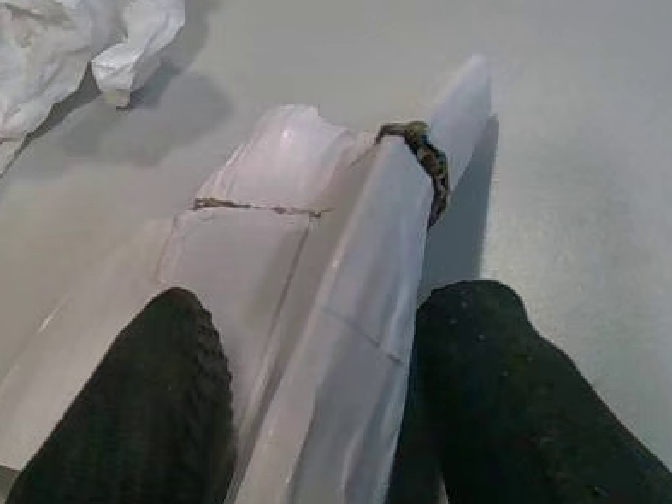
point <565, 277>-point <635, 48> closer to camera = point <565, 277>
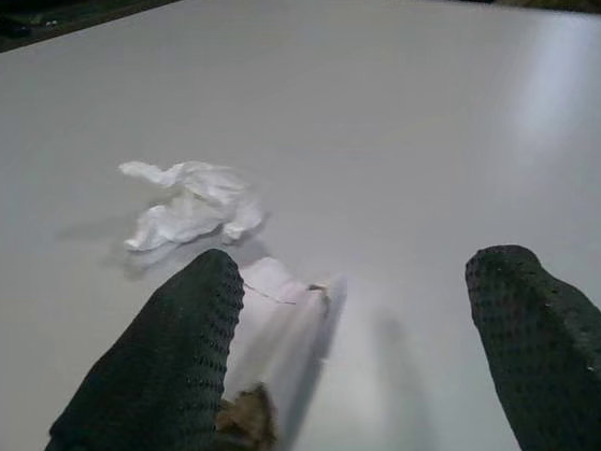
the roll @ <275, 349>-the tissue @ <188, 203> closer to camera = the roll
